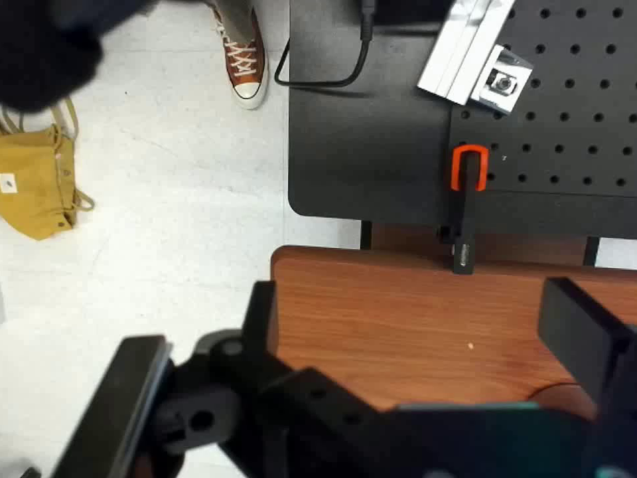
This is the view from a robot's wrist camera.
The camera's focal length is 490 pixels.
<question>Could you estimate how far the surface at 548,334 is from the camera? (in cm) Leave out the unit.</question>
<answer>15.7</answer>
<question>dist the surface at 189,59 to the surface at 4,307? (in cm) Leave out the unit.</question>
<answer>102.7</answer>
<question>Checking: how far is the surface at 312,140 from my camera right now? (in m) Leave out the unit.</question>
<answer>0.434</answer>
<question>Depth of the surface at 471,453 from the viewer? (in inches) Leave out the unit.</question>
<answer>3.1</answer>
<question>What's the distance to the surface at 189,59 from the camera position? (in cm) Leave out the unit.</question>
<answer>125.0</answer>
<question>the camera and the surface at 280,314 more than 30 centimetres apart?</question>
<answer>yes</answer>
